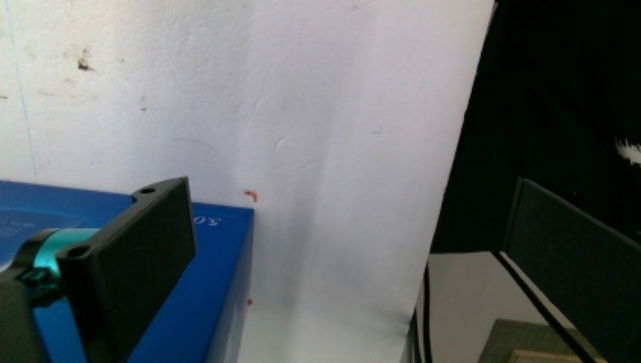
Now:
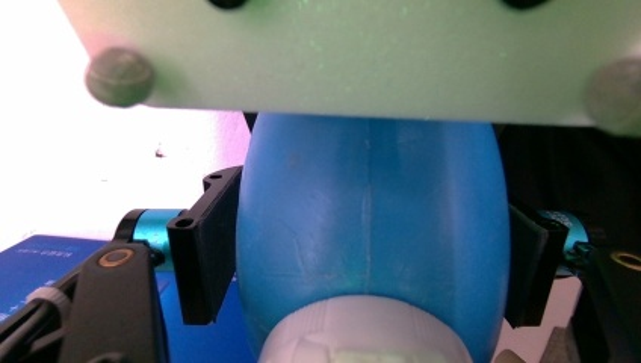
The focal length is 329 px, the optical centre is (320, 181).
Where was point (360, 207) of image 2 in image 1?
out of view
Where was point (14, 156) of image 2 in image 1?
out of view
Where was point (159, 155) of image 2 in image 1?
[83, 66]
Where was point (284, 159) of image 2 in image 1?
out of view
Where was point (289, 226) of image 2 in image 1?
out of view
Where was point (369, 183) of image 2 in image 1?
out of view
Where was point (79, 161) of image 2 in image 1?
out of view
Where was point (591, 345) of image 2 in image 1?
on the gripper
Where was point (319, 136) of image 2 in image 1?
out of view
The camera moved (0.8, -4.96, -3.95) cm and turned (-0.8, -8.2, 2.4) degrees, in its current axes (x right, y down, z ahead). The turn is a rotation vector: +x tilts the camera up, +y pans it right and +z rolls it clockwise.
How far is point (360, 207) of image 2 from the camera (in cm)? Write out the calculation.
Match in image 1: out of view, so can't triangulate
Estimated depth ≈ 5.8 cm
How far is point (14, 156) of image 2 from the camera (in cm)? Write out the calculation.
Match in image 1: out of view, so can't triangulate
Estimated depth ≈ 27.2 cm
